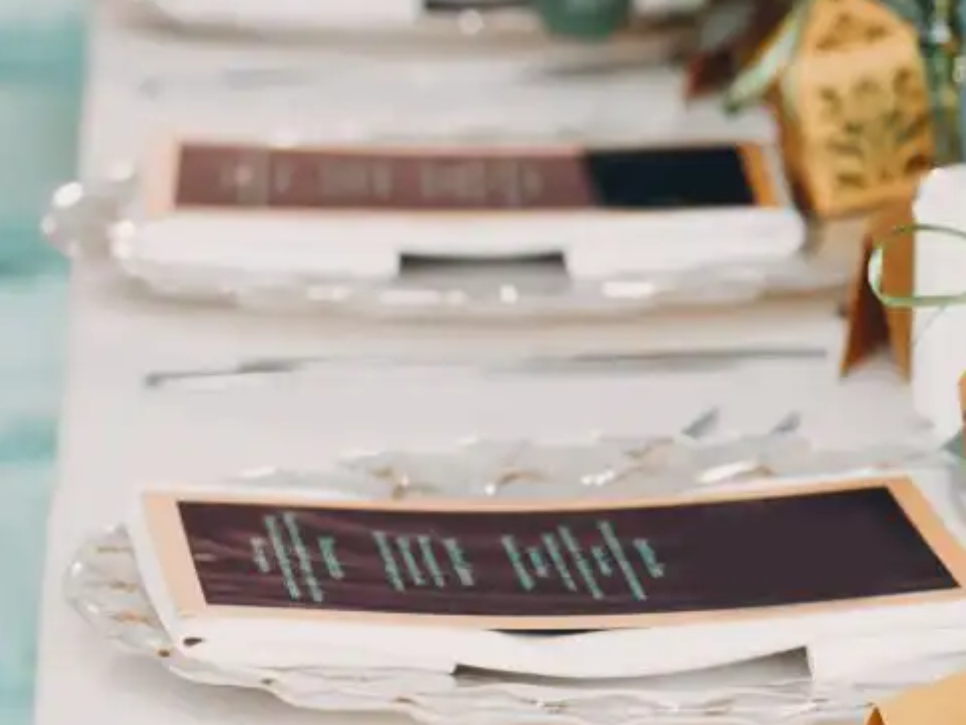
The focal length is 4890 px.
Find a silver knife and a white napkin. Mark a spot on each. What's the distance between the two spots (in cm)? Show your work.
Silver knife: at (487, 364), depth: about 145.8 cm
White napkin: at (651, 644), depth: about 117.5 cm
Offset in the image plane: about 10.9 cm
Depth offset = 145.8 - 117.5 = 28.3 cm
Distance = sqrt(offset in the image plane^2 + depth offset^2) = sqrt(10.9^2 + 28.3^2) = 30.3 cm
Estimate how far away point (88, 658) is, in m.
1.203
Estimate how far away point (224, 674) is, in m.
1.164
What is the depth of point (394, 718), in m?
1.181
